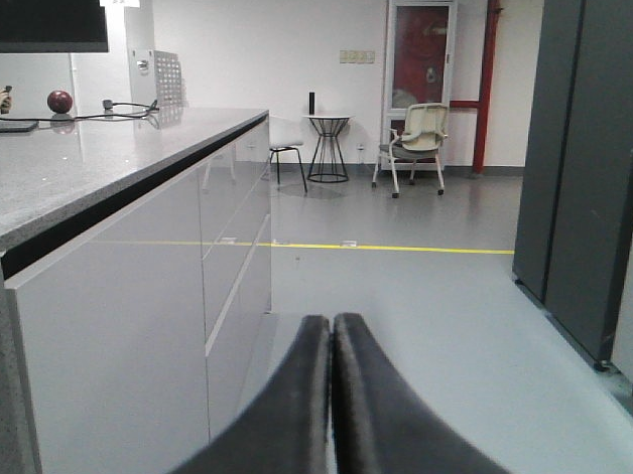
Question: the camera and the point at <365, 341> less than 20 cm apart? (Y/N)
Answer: Y

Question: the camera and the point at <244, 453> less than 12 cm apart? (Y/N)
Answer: Y

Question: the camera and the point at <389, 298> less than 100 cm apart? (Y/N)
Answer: N

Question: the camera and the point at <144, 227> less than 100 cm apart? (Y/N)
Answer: Y

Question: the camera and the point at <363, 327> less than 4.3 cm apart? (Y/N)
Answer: N

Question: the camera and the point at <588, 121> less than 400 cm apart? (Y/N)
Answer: Y

